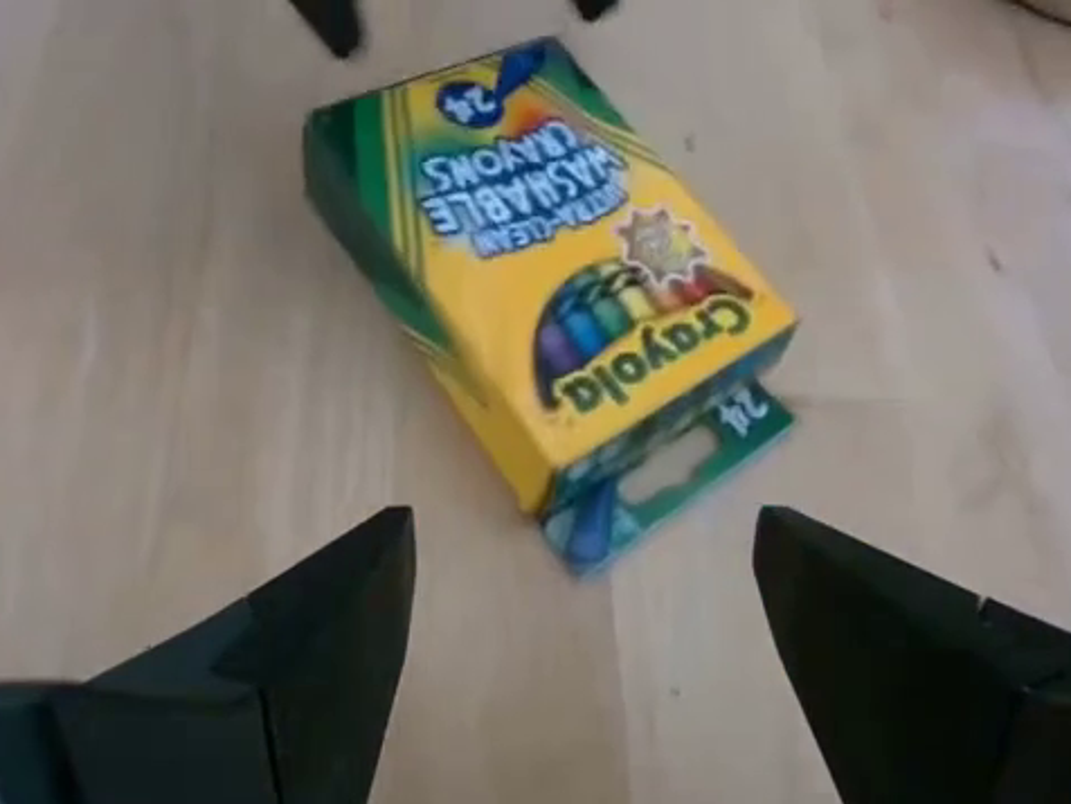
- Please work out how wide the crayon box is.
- 7.3 centimetres.
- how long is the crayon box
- 11.4 centimetres.
